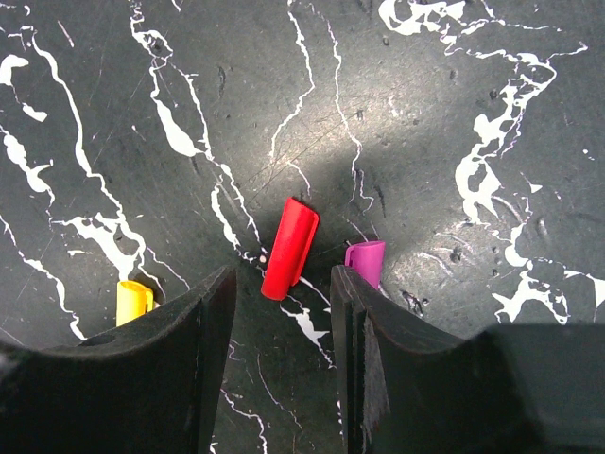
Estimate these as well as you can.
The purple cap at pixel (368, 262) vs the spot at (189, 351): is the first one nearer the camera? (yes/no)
No.
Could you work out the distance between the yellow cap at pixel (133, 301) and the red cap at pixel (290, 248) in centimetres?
7.2
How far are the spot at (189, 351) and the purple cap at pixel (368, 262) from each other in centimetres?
8.6
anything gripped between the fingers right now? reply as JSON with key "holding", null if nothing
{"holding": null}
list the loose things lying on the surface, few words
red, yellow and purple cylindrical pieces
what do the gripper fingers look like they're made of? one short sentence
They look like black plastic or rubber.
